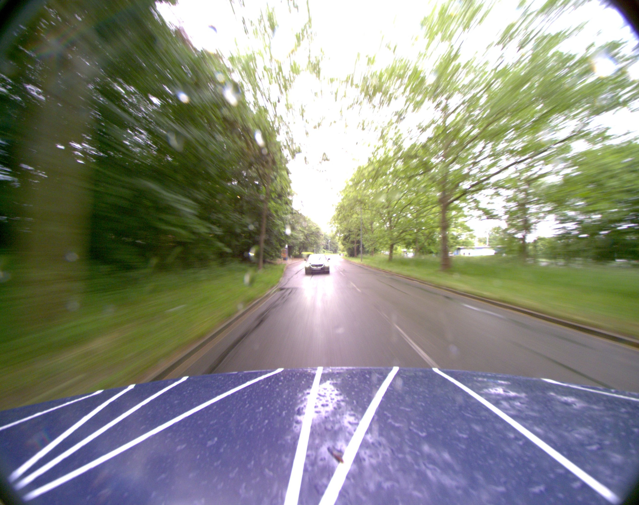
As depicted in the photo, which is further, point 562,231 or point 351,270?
point 562,231

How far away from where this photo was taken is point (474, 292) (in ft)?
26.9

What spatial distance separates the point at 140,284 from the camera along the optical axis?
275 inches

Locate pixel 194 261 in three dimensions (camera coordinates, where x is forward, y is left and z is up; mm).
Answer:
(12122, 6846, -352)

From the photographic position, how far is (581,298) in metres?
6.66

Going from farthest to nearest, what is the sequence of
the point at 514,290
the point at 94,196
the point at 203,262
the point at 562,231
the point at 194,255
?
1. the point at 562,231
2. the point at 203,262
3. the point at 194,255
4. the point at 514,290
5. the point at 94,196

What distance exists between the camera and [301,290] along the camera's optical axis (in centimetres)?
1015

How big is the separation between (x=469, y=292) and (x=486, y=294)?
0.51 metres

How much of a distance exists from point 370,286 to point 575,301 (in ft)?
21.1

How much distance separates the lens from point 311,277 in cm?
1543

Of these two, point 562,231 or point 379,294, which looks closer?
point 379,294

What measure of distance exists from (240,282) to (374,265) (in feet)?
52.3

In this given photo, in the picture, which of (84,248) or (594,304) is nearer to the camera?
(594,304)

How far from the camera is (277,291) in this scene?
1108 cm

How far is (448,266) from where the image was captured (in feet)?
42.6

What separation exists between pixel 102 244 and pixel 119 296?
157 cm

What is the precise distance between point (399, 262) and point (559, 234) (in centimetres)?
1683

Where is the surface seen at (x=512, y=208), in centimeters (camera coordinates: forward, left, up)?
(2336, -1995, 484)

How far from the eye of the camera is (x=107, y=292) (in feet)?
18.2

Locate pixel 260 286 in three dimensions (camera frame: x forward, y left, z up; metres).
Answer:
(9.65, 2.58, -1.33)

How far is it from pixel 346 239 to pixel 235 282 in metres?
49.4

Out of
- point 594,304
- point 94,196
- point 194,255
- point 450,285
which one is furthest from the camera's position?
point 194,255

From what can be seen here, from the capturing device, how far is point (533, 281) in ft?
28.7
